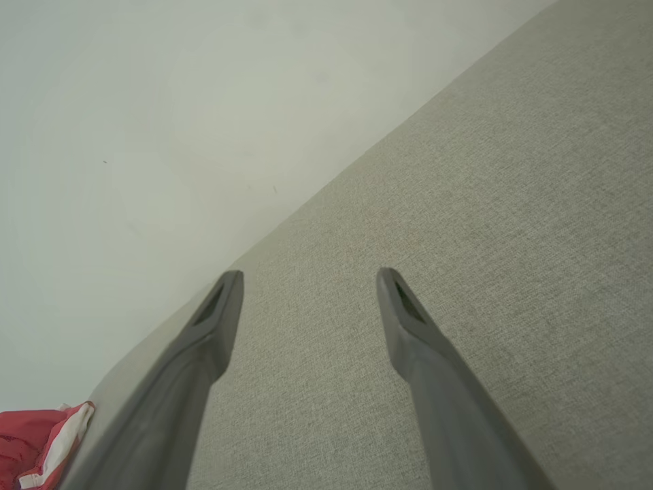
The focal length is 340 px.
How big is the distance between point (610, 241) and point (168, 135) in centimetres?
63.2

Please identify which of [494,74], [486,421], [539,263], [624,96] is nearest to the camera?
[486,421]

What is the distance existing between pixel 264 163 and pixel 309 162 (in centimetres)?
8.4

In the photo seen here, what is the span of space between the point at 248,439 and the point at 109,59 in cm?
60.3

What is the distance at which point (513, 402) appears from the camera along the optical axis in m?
0.149

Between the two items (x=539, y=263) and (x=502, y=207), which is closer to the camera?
(x=539, y=263)

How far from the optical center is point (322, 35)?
1.785ft

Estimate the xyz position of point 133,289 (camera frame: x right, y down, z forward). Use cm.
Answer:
(-44.4, 10.2, 74.9)

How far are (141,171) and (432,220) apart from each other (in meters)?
0.573

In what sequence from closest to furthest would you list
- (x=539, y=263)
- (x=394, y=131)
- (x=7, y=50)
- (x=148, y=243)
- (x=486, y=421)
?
1. (x=486, y=421)
2. (x=539, y=263)
3. (x=394, y=131)
4. (x=7, y=50)
5. (x=148, y=243)

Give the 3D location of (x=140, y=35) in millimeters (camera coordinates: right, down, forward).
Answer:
(-286, -323, 522)

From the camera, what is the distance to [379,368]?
0.203 m

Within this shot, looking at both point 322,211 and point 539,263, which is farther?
point 322,211

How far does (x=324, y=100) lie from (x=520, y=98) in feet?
1.192

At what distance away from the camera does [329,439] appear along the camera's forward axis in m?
0.195

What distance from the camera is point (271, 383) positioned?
25.4 cm

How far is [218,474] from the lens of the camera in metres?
0.233

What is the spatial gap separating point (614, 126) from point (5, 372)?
132.0 centimetres

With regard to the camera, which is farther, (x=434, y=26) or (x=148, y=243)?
(x=148, y=243)

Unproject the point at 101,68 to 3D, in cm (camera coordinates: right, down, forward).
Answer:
(-36.2, -28.3, 53.8)

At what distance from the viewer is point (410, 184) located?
1.011ft

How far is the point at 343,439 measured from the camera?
189 millimetres

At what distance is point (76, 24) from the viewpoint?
0.507m
